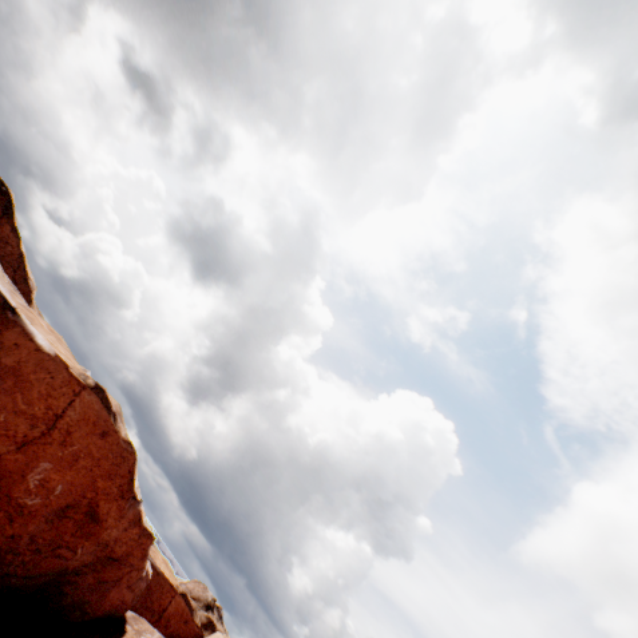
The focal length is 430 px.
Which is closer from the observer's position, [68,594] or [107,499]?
[107,499]

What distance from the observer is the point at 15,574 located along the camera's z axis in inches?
688

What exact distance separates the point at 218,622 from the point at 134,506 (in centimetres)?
4941

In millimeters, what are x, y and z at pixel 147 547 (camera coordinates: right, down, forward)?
(-10454, 13885, 24056)

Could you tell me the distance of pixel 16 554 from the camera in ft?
54.2

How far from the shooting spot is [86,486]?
16.7 metres

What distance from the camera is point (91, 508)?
17769 mm

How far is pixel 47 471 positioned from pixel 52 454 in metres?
0.83

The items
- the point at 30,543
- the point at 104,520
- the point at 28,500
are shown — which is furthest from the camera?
the point at 104,520

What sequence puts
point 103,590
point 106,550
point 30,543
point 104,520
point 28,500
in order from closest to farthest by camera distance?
point 28,500
point 30,543
point 104,520
point 106,550
point 103,590

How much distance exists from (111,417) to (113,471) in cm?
283

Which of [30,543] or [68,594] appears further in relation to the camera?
[68,594]

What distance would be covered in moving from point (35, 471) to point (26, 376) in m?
4.32

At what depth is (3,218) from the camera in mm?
49617

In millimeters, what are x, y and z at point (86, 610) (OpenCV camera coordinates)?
(-13781, 17214, 22791)

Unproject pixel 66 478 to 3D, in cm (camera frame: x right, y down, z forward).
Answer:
(-1009, 634, 1564)

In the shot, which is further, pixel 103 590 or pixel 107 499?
pixel 103 590

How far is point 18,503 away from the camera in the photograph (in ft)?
48.5

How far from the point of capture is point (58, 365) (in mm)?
13622

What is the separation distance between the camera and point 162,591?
35.4 metres

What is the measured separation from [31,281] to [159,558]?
39.0 metres

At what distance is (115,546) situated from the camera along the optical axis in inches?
831

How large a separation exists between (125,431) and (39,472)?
11.8 feet
